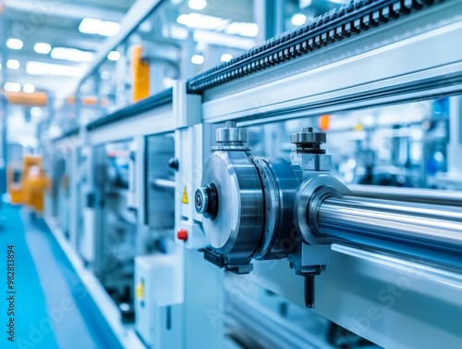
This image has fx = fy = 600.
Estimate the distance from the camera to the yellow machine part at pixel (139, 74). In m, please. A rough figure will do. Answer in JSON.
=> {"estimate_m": 4.4}
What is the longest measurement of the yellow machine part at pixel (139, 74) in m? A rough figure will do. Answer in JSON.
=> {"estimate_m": 0.4}
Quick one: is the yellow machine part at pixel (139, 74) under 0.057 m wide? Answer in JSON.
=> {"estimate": false}
